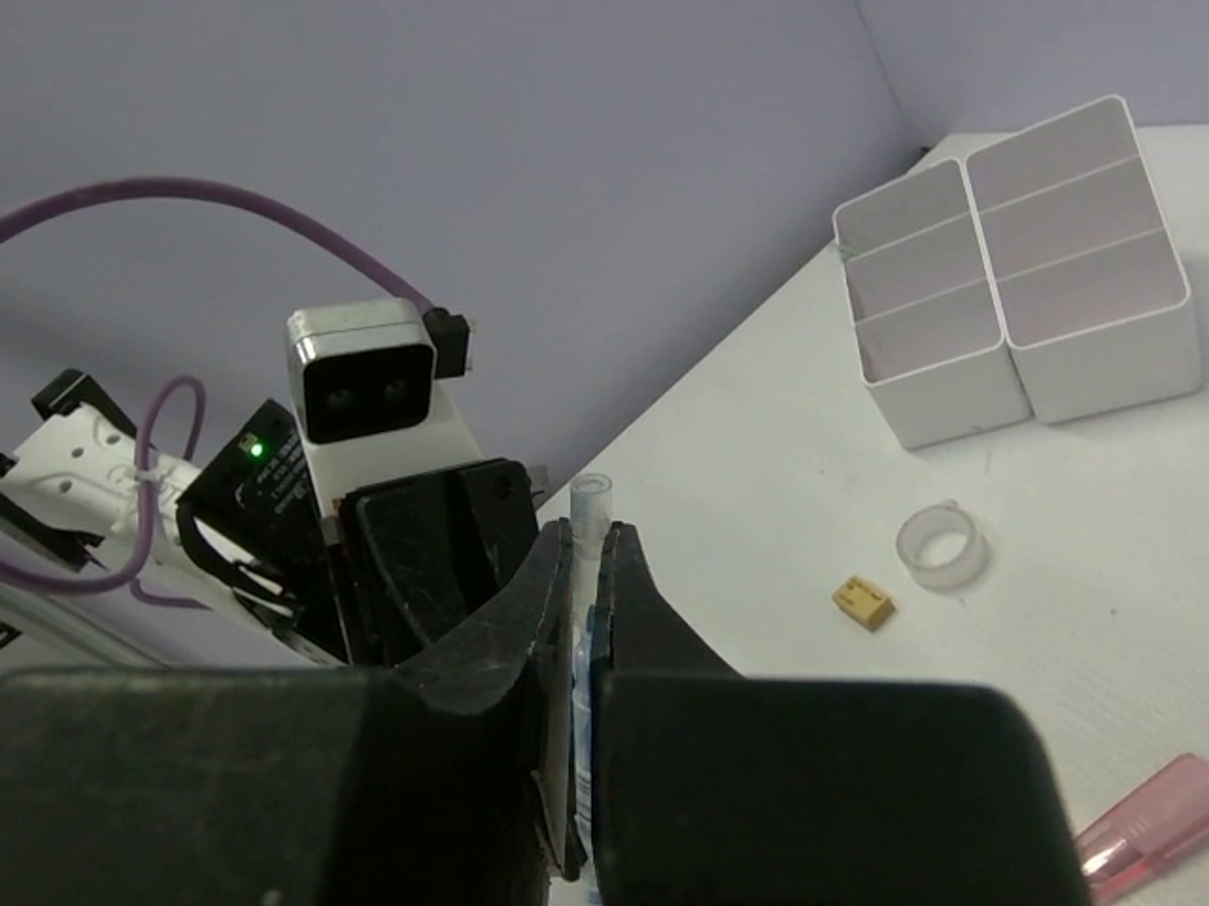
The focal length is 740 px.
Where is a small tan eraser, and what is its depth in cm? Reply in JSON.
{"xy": [858, 595], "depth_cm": 47.2}
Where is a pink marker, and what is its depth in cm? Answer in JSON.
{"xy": [1157, 825], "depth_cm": 30.6}
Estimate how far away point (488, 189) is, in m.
0.712
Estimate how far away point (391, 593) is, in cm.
22.0
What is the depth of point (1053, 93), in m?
0.693
